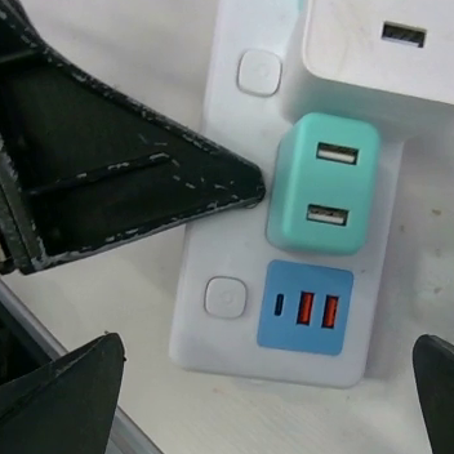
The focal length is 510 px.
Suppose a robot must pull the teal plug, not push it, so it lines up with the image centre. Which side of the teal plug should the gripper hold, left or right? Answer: left
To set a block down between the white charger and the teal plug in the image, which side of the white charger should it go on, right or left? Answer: left
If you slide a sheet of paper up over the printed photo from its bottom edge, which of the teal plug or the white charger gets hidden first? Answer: the teal plug
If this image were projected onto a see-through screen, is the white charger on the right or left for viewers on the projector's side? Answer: right
